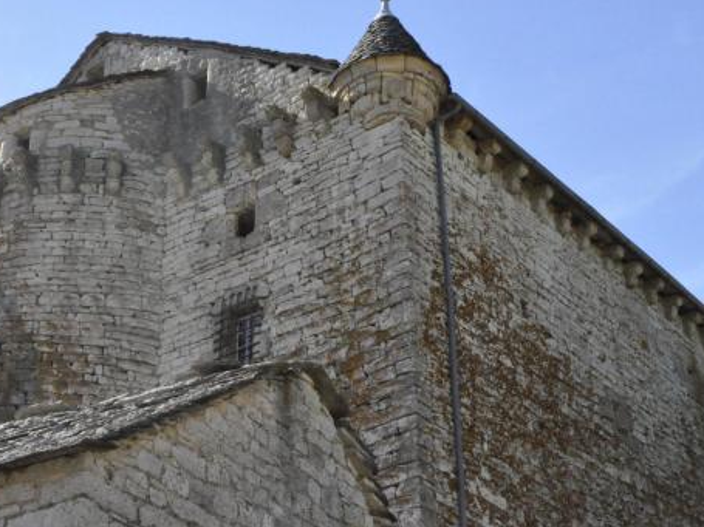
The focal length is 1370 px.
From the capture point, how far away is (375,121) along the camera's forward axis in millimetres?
14276

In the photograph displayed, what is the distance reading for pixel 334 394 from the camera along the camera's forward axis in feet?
28.7

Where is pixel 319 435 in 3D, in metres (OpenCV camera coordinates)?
(-0.20, 1.06, 8.45)

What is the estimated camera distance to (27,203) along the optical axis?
16.0m

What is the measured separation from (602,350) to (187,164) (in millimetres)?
5444

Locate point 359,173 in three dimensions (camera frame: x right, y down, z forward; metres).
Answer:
(0.08, -0.93, 14.20)

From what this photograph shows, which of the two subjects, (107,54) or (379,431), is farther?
(107,54)

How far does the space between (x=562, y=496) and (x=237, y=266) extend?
4207mm

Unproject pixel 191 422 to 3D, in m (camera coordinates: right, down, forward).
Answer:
(-0.86, 0.86, 7.33)

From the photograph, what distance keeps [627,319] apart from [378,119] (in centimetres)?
517

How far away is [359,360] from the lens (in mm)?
12997

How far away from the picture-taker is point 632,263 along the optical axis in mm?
18120

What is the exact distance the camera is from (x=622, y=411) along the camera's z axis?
1642 centimetres

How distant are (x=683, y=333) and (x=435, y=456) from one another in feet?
26.8

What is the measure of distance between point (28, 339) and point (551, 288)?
5962 millimetres

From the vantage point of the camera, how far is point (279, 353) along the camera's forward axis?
13.9 metres

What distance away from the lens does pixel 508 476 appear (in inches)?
528

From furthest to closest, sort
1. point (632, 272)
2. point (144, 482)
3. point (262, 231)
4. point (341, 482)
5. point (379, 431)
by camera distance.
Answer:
1. point (632, 272)
2. point (262, 231)
3. point (379, 431)
4. point (341, 482)
5. point (144, 482)

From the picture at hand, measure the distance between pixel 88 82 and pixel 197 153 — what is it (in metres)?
1.73

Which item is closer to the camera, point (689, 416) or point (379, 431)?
point (379, 431)

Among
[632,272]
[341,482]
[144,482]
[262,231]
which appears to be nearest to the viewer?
[144,482]

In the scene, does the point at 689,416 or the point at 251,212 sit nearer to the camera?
the point at 251,212

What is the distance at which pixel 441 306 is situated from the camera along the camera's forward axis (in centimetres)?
1343
